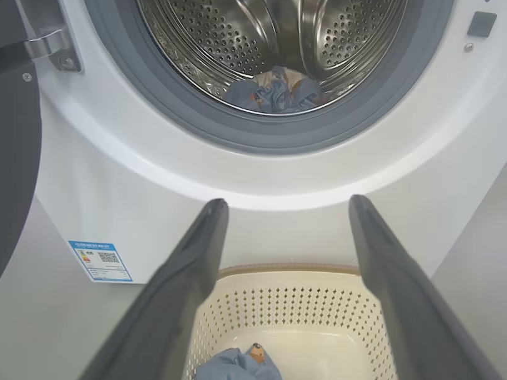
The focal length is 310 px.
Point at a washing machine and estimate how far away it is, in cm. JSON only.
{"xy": [82, 37], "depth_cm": 28.0}
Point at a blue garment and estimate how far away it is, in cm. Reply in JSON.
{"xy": [231, 367], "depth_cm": 36.9}
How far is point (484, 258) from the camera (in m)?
0.620
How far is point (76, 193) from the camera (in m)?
0.372
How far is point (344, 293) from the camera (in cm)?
44.6
